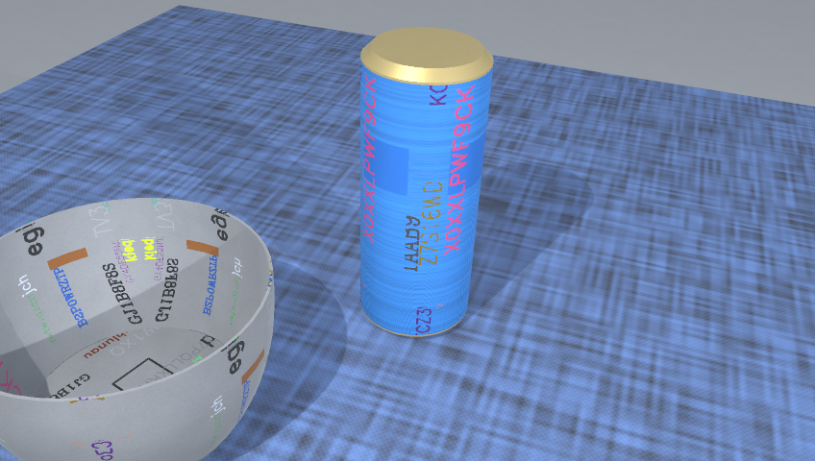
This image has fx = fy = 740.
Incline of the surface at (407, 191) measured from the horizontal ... 90°
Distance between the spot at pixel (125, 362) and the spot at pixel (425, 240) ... 14.3 cm
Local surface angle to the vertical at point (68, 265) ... 8°
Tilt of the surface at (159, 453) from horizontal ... 76°
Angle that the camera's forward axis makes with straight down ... 56°
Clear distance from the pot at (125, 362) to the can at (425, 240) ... 4.7 cm
